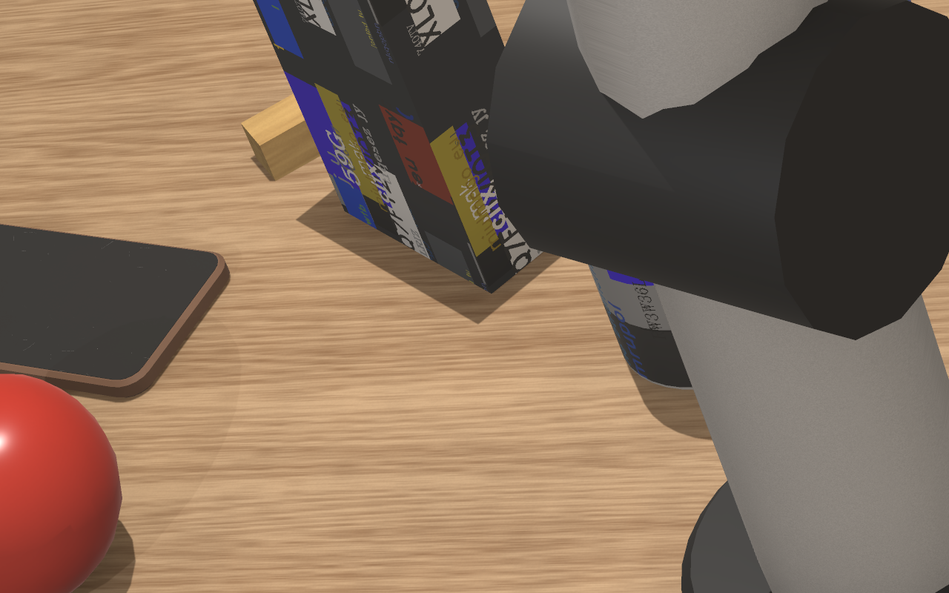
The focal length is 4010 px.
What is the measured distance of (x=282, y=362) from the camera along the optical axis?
1379 millimetres

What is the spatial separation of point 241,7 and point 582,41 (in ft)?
1.675

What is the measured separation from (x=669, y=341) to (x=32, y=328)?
26.0 cm

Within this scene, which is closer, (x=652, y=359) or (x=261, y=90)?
(x=652, y=359)

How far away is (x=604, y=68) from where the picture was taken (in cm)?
104.6

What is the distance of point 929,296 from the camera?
1.301 meters

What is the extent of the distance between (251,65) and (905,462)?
0.466 metres

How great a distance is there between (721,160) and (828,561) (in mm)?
160

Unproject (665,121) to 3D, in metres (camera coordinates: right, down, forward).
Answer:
(0.049, -0.045, 1.041)

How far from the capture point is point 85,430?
129.6 centimetres

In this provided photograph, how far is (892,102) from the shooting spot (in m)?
1.048

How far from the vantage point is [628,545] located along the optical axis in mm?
1258

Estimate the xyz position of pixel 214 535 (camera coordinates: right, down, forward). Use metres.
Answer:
(-0.086, 0.079, 1.322)

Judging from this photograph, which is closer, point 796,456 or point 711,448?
point 796,456

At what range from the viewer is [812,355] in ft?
3.569

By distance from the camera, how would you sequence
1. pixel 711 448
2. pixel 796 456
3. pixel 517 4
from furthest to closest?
pixel 517 4 > pixel 711 448 > pixel 796 456

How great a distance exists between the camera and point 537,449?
1.304 m
